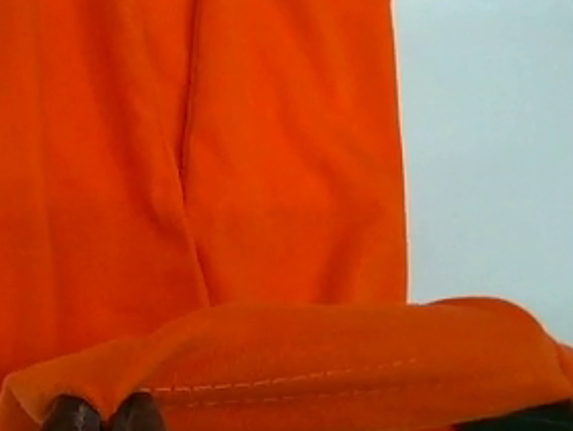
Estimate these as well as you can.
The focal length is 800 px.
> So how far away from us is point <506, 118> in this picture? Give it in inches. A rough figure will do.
16 in.
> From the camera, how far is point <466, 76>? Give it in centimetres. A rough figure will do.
38 cm.
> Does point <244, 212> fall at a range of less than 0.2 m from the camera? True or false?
False.
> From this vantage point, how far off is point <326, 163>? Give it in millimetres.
323 mm.
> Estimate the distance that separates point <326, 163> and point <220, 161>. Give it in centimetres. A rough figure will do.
5 cm.
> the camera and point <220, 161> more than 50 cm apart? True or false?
False.
